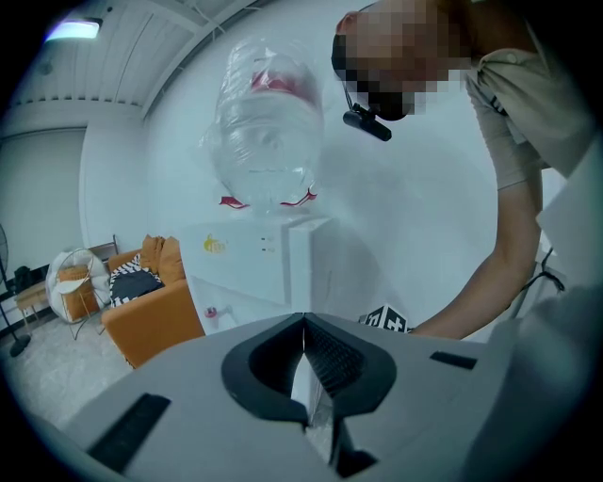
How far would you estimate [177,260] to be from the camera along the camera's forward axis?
70.0 cm

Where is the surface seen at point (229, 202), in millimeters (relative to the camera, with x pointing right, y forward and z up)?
(-165, 299, 90)

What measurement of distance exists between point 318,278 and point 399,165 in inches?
17.38

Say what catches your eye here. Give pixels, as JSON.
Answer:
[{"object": "orange sofa", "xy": [155, 305]}, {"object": "clear water bottle", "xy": [268, 141]}]

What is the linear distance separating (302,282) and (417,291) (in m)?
0.497

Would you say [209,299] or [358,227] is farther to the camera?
[358,227]

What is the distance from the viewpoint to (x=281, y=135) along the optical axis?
20.3 centimetres

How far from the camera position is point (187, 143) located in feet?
2.340

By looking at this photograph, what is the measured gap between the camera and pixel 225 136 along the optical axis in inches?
7.49

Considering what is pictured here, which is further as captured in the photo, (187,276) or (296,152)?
(187,276)

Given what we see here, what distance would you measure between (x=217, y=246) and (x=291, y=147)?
20.7 cm

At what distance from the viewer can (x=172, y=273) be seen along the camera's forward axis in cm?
68.1

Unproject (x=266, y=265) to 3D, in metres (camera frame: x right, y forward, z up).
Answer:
(-0.045, 0.176, -0.030)

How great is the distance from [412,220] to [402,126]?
0.318m

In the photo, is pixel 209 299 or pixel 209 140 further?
pixel 209 299

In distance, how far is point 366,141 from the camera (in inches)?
15.10

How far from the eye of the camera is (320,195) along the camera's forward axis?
1.545ft

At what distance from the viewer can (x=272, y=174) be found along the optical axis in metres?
0.240
